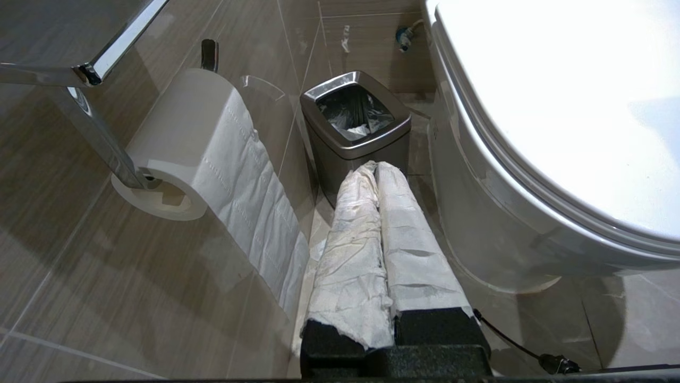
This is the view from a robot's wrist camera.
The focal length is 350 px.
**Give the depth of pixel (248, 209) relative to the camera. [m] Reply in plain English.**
0.294 m or so.

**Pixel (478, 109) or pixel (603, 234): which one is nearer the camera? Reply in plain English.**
Going with pixel (603, 234).

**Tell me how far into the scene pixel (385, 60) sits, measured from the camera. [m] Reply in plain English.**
Pixel (385, 60) sits about 1.033 m away.

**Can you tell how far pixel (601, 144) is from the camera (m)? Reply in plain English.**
Around 0.400 m.

